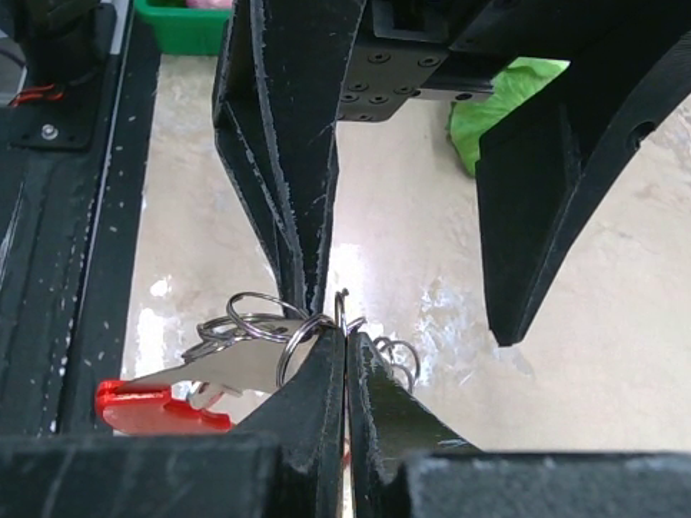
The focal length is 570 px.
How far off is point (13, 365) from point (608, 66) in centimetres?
44.5

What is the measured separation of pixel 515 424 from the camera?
1.490ft

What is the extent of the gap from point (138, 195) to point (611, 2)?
45.9cm

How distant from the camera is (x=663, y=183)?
1.983 feet

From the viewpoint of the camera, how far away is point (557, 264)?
17.0cm

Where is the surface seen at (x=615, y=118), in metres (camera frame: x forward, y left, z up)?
(0.144, -0.070, 0.036)

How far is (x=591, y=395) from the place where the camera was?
475mm

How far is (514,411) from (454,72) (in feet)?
1.136

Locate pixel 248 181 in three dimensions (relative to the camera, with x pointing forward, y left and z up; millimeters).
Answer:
(179, 31, 25)

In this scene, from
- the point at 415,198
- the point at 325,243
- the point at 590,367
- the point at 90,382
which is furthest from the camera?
the point at 415,198

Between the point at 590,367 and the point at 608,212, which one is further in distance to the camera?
the point at 608,212

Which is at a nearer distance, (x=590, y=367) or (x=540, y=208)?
(x=540, y=208)

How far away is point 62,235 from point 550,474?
1.709 ft

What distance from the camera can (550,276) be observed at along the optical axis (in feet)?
0.566

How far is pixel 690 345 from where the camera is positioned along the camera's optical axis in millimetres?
510

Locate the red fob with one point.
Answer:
(153, 408)

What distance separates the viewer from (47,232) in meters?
0.484

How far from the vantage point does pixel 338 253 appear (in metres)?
0.512
